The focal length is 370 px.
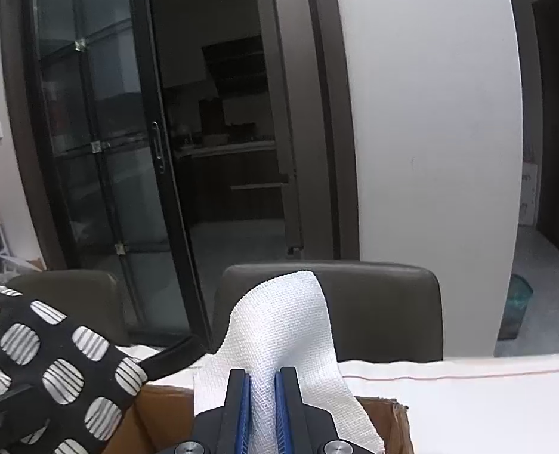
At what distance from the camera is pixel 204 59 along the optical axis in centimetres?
321.1

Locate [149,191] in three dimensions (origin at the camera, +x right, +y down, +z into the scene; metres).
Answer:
(-0.566, -0.168, 1.546)

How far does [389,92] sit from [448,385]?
0.941 meters

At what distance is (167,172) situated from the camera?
145.6 cm

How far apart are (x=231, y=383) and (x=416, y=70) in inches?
46.87

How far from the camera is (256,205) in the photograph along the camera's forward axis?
3.415 m

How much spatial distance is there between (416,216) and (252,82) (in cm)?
255.5

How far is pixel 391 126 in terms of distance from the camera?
3.719ft

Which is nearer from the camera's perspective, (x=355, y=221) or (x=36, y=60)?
(x=355, y=221)

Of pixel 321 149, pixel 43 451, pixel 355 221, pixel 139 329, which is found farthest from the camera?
pixel 139 329

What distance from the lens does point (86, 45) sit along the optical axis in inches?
53.13

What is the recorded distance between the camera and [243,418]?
0.087m

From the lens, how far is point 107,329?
62.2 centimetres

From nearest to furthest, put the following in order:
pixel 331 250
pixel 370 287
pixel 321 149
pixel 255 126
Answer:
pixel 370 287 < pixel 321 149 < pixel 331 250 < pixel 255 126

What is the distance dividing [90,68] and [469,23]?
149.9cm

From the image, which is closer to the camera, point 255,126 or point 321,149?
point 321,149

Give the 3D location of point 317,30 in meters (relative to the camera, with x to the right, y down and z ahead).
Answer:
(0.135, -0.678, 1.132)

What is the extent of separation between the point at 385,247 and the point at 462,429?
95.2 cm

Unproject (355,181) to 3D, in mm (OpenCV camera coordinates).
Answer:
(256, -157, 1227)

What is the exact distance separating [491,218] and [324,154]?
0.655 meters

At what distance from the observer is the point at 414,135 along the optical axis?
1.126 m

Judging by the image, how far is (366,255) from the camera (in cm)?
130.2
